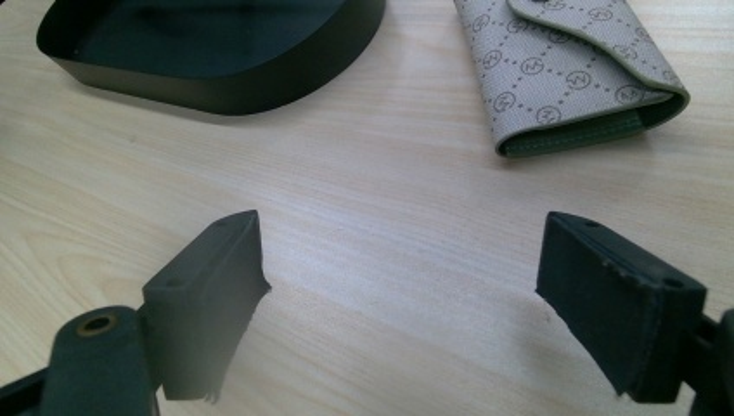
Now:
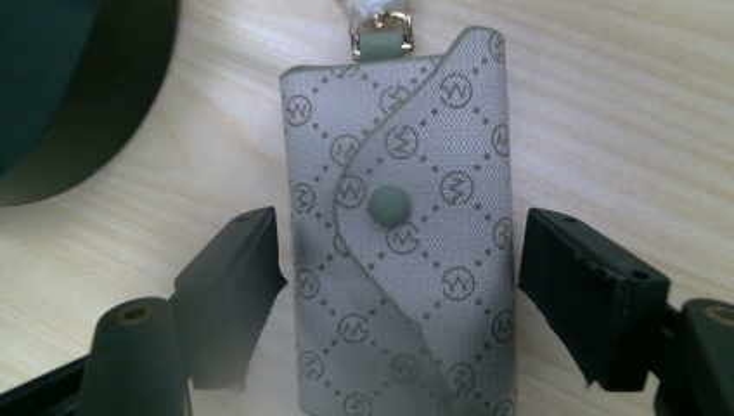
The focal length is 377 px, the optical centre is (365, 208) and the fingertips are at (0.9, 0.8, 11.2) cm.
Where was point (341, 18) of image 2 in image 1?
out of view
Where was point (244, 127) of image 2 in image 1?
[427, 40]
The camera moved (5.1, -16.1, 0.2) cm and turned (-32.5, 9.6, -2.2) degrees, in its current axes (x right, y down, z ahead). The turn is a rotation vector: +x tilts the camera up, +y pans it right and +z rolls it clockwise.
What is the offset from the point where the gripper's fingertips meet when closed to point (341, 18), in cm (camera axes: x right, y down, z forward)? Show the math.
In image 1: out of view, so can't triangulate
Depth by eye ~ 11.9 cm
Right of the camera = (x - centre x) * depth / focal length = (341 - 365) * 11.9 / 377 = -0.8 cm
Down from the camera = (y - centre y) * depth / focal length = (18 - 208) * 11.9 / 377 = -6.0 cm
Offset = (right, down, depth) - fingertips = (-0.8, -6.0, 11.9) - (0.9, 0.8, 11.2) = (-1.7, -6.8, 0.7) cm
Is that point where the fingertips would close? no
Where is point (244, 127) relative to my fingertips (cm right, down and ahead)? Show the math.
In image 1: (427, 40)
Lens distortion: small
Corrected for the turn = (427, 40) rotated by (32.5, -9.6, 2.2) degrees = (396, -347)
Parallax in y = -347 - 127 = -474 px
Pixels from centre = -347 - 208 = -555 px
Depth = (focal length * move down - pixels from centre * move ahead) / parallax = (377 * (-16.1) - (-555) * 0.2) / (-474) = (-6069.7 - (-111)) / (-474) = -5958.7 / (-474) = 12.6 cm
Right of the camera = (x - centre x) * depth / focal length = (244 - 365) * 12.6 / 377 = -4.0 cm
Down from the camera = (y - centre y) * depth / focal length = (127 - 208) * 12.6 / 377 = -2.7 cm
Offset = (right, down, depth) - fingertips = (-4.0, -2.7, 12.6) - (0.9, 0.8, 11.2) = (-4.9, -3.5, 1.4) cm
Is that point where the fingertips would close? no
